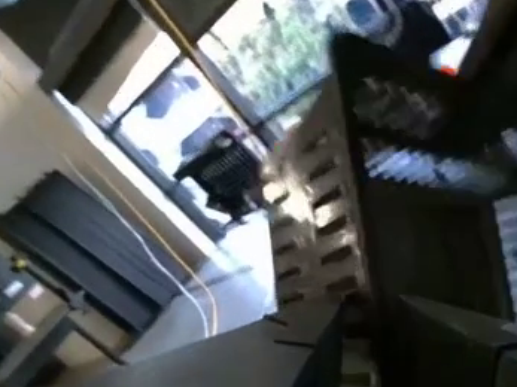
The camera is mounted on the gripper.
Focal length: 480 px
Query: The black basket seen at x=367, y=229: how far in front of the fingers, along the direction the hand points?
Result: 0.4 in
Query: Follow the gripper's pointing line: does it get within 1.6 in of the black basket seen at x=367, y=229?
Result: Yep
